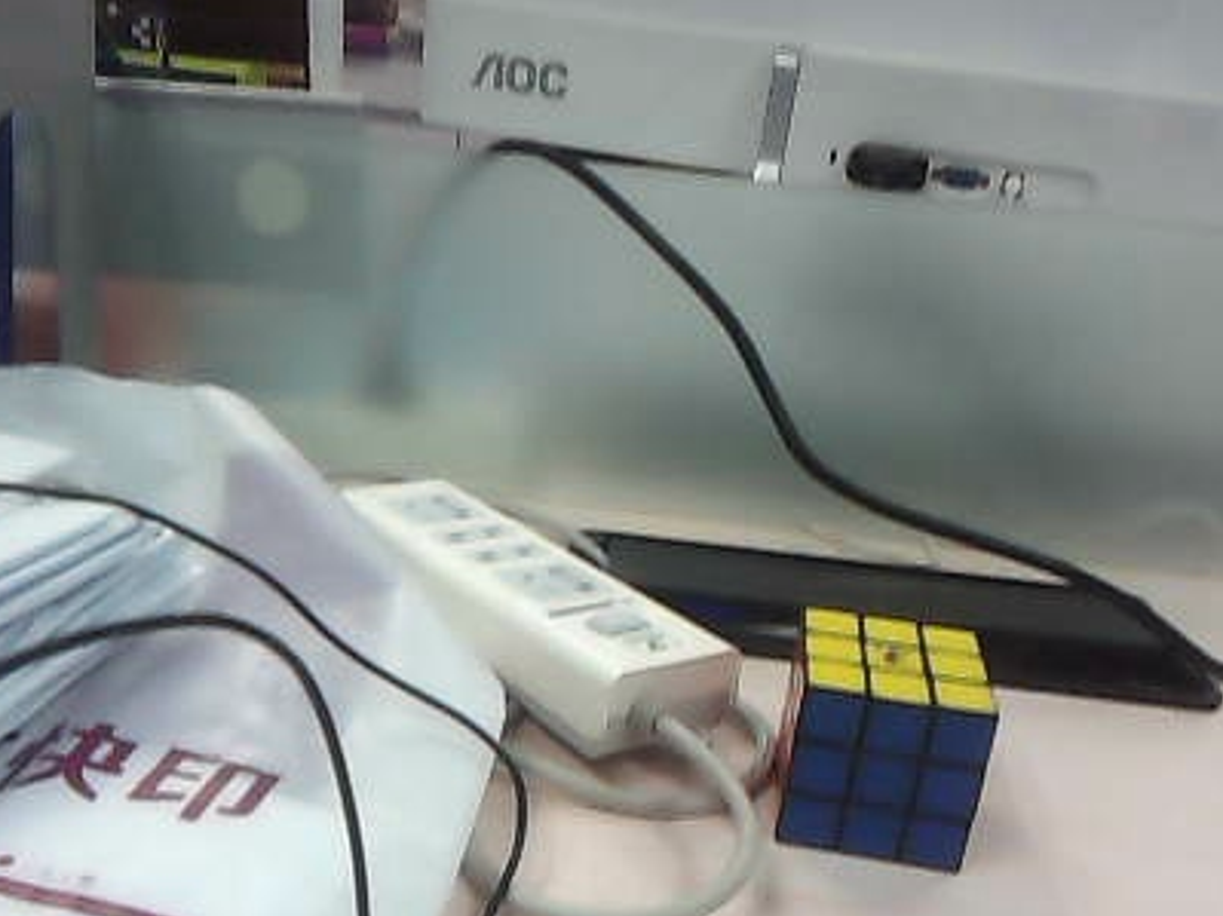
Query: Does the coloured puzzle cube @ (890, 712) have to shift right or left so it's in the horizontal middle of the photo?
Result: left
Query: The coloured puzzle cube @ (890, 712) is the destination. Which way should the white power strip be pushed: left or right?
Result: right
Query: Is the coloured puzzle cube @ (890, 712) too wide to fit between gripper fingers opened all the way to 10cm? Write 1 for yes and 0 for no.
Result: 0
